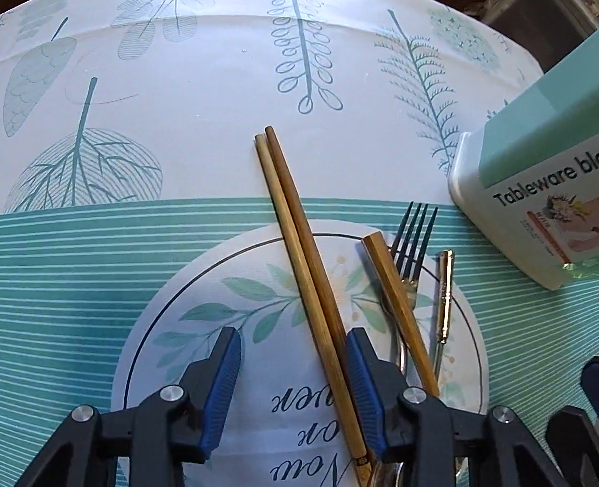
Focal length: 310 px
<question>How much further away from here is the fork at (x=411, y=241) than the table at (x=91, y=270) (m)? Round it. Return JSON.</question>
<answer>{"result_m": 0.03}</answer>
<question>what is distance of the gold-handled spoon at (x=445, y=299) to the camera
[m] Round it. Return JSON.</question>
<answer>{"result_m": 0.14}</answer>
<question>Compute the depth of the spot at pixel (x=387, y=254) in camera coordinates. [m] Round it. Return JSON.</question>
<answer>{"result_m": 0.13}</answer>
